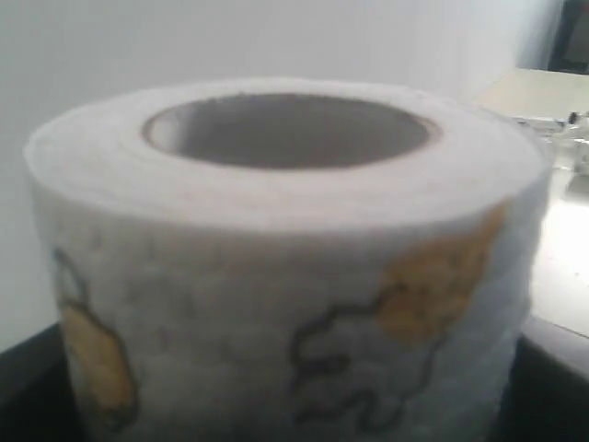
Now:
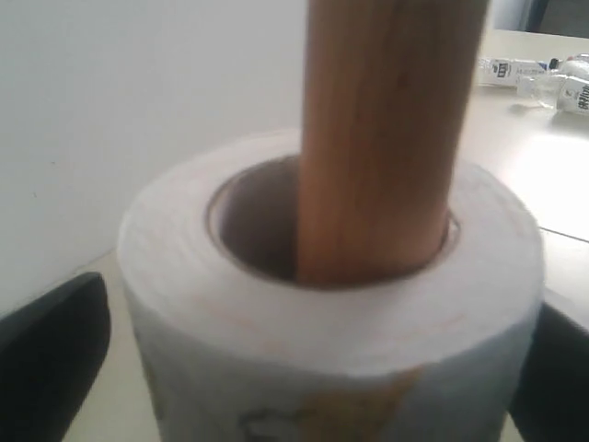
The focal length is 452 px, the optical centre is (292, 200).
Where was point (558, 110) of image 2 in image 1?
[575, 174]
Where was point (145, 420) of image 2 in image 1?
out of view
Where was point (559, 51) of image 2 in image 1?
[580, 95]
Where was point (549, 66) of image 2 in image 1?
[568, 122]
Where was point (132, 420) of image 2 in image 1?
out of view
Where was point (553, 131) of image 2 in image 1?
[569, 200]
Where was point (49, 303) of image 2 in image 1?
on the gripper
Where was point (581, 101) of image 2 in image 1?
out of view
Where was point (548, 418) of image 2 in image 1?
on the gripper
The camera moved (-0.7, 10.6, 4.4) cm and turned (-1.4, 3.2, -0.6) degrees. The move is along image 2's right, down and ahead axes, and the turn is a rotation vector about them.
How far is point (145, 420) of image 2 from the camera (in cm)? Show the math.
Match in image 1: out of view, so can't triangulate
Depth ~ 33.2 cm
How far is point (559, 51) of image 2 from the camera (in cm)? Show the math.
Match in image 1: (580, 95)
Lens distortion: small
Corrected for the turn = (580, 95) rotated by (1.4, -3.2, 0.6) degrees = (548, 90)
Disparity in y = 90 - 51 = 39 px
Pixels from centre = 90 - 200 = -110 px
Depth = (focal length * move down - pixels from centre * move ahead) / disparity = (452 * 10.6 - (-110) * 4.4) / 39 = (4791.2 - (-484)) / 39 = 5275.2 / 39 = 135.3 cm
